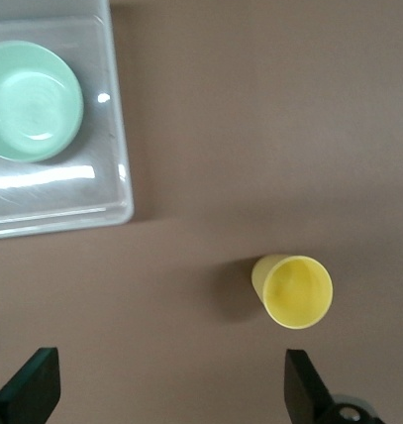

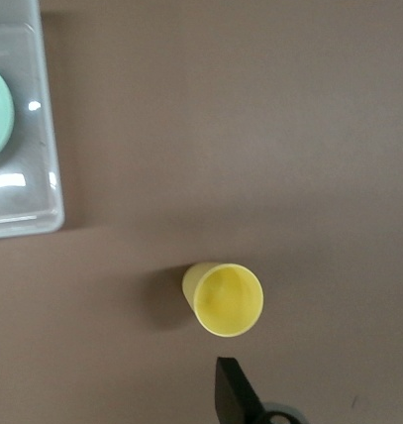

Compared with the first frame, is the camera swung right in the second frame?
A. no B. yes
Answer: B
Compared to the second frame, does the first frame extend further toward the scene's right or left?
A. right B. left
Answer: B
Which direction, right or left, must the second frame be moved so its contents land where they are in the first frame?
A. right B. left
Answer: A
